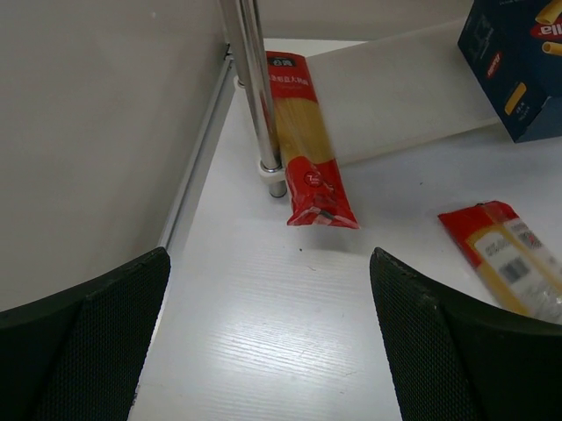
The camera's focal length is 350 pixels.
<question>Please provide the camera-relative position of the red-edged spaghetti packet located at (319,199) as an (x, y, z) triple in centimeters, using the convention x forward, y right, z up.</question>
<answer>(35.5, 3.9, 1.5)</answer>
